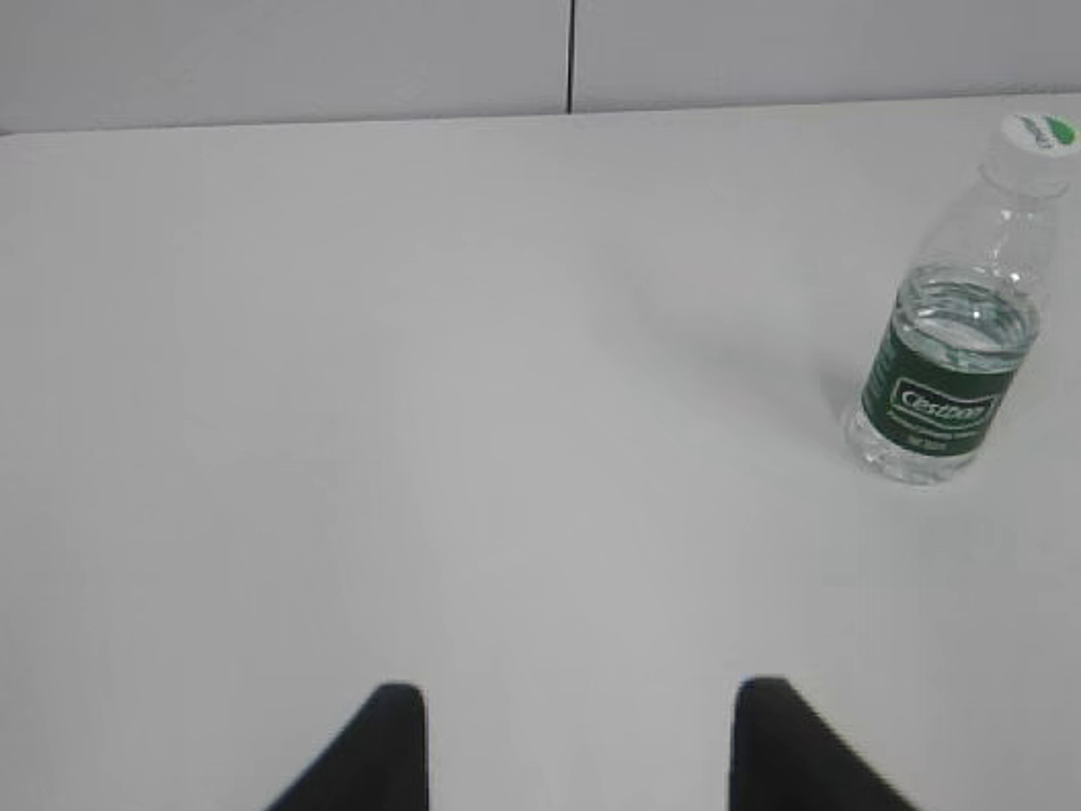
Q: If you need the shorter item, which of the white cap @ 1034,148 or the bottle @ 971,298 should you not choose?
A: the bottle
Q: If held right in front of the wrist camera, which would block less of the view, the bottle @ 971,298 or the white cap @ 1034,148?
A: the white cap
